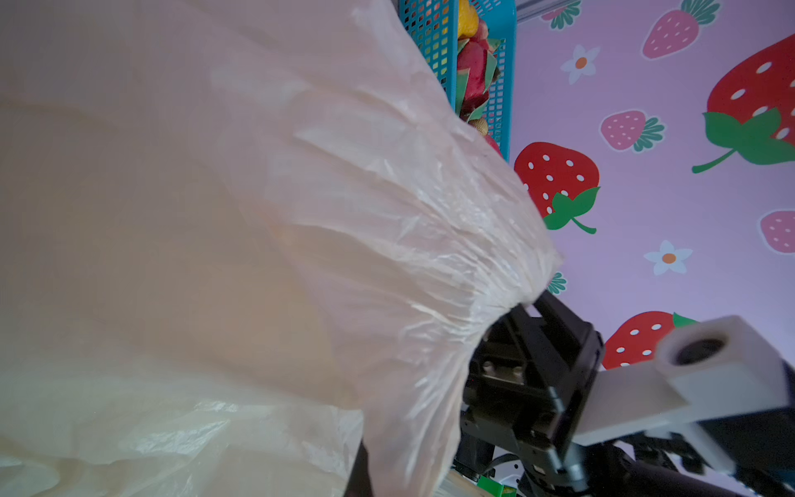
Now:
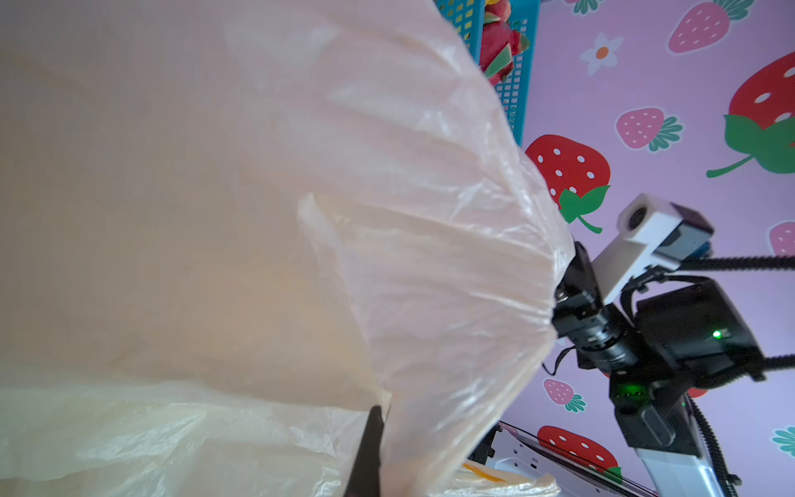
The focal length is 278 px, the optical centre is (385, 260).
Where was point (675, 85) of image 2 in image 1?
[653, 88]
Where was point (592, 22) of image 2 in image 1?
[569, 35]
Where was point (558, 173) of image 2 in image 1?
[549, 178]
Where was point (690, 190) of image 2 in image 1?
[677, 187]
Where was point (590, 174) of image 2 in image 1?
[580, 177]
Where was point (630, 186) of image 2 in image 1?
[619, 187]
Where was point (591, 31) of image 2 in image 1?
[569, 44]
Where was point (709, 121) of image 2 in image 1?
[689, 119]
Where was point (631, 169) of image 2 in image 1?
[619, 169]
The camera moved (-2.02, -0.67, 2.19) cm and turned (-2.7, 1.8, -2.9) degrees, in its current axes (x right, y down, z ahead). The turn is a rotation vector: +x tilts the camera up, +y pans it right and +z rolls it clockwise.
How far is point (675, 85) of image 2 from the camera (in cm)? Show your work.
In image 1: (653, 88)
Lens distortion: small, but non-square pixels can throw off triangulation
Depth by eye: about 48.5 cm
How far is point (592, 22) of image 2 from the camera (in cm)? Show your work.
In image 1: (569, 35)
Lens distortion: small, but non-square pixels can throw off triangulation
Depth by eye: about 53.3 cm
